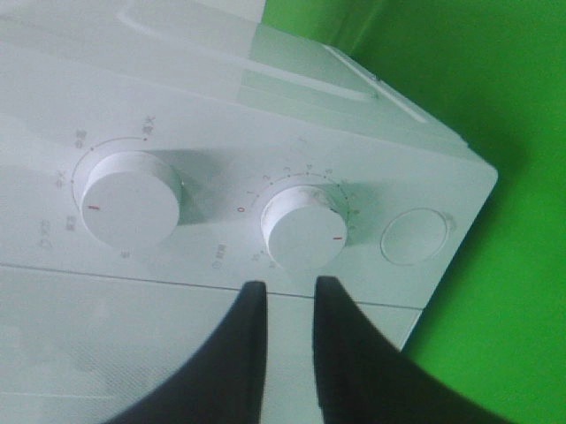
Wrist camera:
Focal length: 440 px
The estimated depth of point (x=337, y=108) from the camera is 22 centimeters.
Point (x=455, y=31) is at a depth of 29 centimeters.
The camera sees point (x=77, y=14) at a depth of 22 centimeters.
